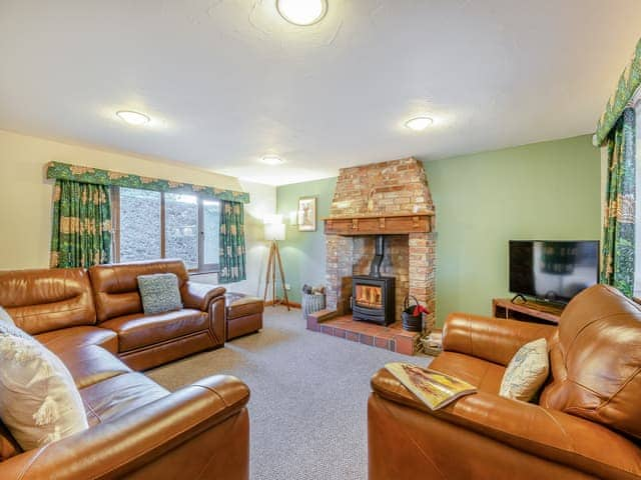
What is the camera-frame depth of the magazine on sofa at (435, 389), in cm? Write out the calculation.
Edge pixels: (385, 364), (473, 393)
True span parallel to the image plane: about 37.0 cm
Span in the image = sqrt((473 - 385)^2 + (393 - 364)^2) = 93 px
Focal length: about 280 px
Distance from the camera = focal length * true span / span in the image = 280 * 37.0 / 93 = 111.4 cm
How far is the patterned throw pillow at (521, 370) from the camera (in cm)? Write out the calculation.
Edge pixels: (545, 338), (511, 399)
True span parallel to the image plane: about 31.9 cm
Span in the image = sqrt((545 - 511)^2 + (399 - 338)^2) = 70 px
Distance from the camera = focal length * true span / span in the image = 280 * 31.9 / 70 = 127.6 cm
